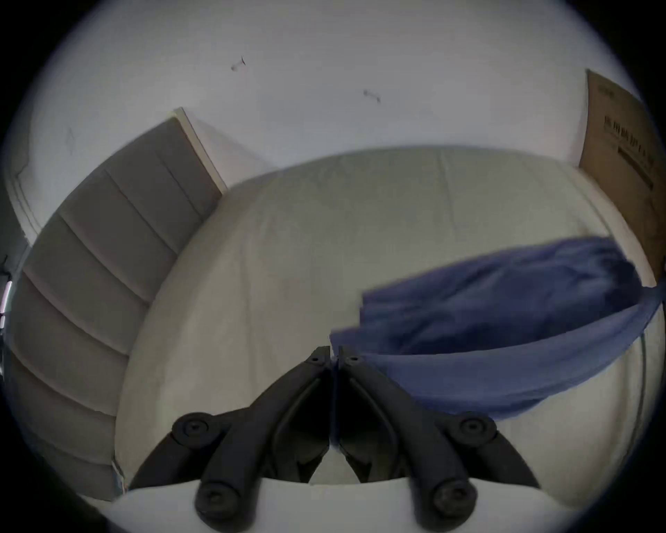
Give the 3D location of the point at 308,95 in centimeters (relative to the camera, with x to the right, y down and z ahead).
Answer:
(-6.9, -47.3, 40.6)

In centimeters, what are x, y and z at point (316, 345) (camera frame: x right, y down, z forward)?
(-1.7, 8.1, 19.5)

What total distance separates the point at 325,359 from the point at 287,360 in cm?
11.9

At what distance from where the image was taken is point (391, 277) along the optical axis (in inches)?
8.80

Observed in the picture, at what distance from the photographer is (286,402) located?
61 mm

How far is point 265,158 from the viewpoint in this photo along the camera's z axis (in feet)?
1.870

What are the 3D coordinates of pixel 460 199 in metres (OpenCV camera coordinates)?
(0.216, -0.116, 0.279)

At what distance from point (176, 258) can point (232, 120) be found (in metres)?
0.455

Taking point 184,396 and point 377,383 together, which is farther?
point 184,396

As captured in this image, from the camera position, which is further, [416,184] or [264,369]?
[416,184]

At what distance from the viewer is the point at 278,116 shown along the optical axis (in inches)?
17.92

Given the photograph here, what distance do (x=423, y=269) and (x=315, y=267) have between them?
0.139 meters

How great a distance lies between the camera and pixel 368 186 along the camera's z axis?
35.9 cm

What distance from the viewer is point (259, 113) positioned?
0.445 m

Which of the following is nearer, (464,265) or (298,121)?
(464,265)

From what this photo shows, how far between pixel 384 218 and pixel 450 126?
44.7 centimetres

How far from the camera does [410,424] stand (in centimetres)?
4.7

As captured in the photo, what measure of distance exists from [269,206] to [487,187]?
0.455m

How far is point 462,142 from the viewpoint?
0.434 metres

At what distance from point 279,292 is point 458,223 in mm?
272

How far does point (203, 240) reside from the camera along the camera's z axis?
41.7 centimetres

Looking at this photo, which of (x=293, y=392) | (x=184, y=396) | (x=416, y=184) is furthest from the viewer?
(x=416, y=184)

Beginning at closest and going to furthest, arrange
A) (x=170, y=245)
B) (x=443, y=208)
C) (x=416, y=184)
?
(x=443, y=208)
(x=416, y=184)
(x=170, y=245)
